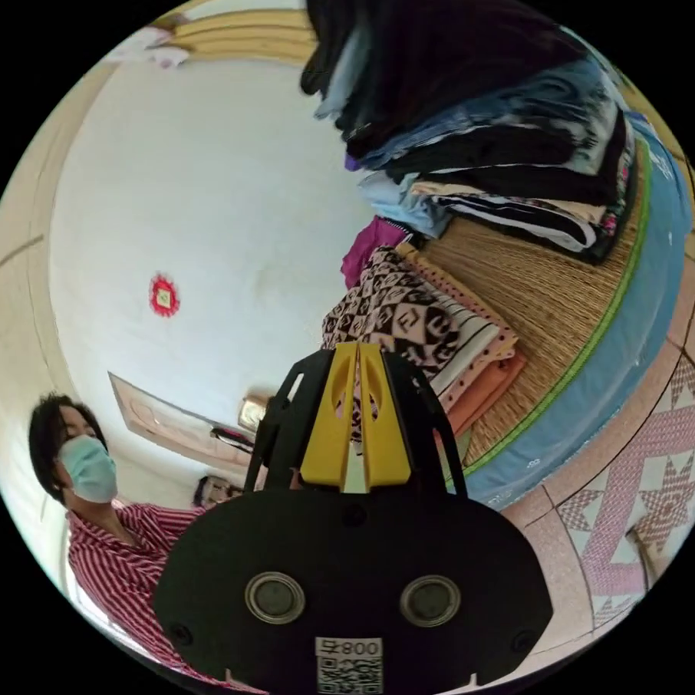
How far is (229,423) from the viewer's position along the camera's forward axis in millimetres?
1743

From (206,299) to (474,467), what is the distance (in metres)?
1.429

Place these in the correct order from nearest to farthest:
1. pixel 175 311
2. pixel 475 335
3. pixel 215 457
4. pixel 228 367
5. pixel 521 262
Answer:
pixel 475 335, pixel 521 262, pixel 175 311, pixel 228 367, pixel 215 457

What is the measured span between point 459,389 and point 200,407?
6.629ft

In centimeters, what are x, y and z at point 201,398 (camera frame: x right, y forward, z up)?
(-123.1, 153.5, -42.4)

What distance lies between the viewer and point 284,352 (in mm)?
1384

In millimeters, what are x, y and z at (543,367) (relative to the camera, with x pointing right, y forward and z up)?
(309, 250, -32)

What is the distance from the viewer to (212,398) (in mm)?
1550

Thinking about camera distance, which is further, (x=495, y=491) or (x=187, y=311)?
(x=187, y=311)

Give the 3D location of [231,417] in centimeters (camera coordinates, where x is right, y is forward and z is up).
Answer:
(-104.0, 169.5, -62.0)

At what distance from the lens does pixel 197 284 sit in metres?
1.050

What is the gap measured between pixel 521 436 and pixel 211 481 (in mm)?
3202

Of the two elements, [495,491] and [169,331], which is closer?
[495,491]

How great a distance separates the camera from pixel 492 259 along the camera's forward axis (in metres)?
0.416

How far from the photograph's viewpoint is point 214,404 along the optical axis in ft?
5.223

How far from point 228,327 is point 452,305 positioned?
1293mm

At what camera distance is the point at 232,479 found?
2389 millimetres

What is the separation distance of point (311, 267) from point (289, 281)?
0.142 m

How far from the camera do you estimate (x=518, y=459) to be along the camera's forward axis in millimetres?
263

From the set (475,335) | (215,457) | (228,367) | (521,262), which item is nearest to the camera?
(475,335)

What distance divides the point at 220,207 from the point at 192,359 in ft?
3.395

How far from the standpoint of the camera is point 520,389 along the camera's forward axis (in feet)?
0.915
